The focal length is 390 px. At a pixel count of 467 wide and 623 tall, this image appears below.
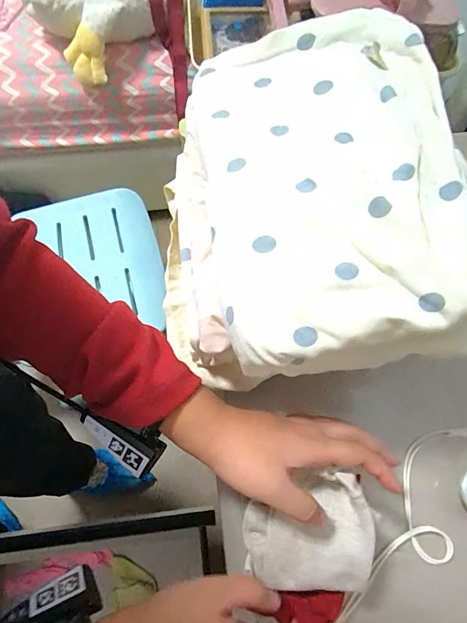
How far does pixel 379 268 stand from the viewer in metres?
0.260

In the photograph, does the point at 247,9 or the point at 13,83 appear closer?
the point at 247,9

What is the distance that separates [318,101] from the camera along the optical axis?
1.084 ft

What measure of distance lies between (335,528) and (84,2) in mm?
1115

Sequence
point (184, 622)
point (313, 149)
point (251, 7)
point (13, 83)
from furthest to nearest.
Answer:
1. point (13, 83)
2. point (251, 7)
3. point (313, 149)
4. point (184, 622)

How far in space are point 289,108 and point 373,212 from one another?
0.127 metres

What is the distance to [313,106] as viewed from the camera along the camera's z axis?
329mm

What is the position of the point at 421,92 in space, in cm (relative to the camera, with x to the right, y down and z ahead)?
(13.9, -16.0, 31.4)

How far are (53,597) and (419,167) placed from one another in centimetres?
38.7

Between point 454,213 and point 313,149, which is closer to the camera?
point 454,213

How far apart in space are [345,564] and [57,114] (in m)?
1.186

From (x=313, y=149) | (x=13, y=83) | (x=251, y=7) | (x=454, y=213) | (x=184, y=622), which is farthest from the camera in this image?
(x=13, y=83)

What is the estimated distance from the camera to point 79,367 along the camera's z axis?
26.1cm

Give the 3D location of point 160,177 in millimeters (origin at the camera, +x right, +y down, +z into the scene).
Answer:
(-238, -417, 1271)

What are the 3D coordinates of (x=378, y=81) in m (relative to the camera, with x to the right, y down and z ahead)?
(0.109, -0.172, 0.320)

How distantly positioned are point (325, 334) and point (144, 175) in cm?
117.2

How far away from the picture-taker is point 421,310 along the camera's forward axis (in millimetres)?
251

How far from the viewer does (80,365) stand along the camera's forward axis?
260 mm

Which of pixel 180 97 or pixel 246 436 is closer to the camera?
pixel 246 436

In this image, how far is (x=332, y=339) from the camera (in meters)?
0.250

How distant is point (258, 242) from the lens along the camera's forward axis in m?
0.270

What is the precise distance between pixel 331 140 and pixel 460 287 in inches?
5.51

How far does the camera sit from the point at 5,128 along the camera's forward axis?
108.4 cm
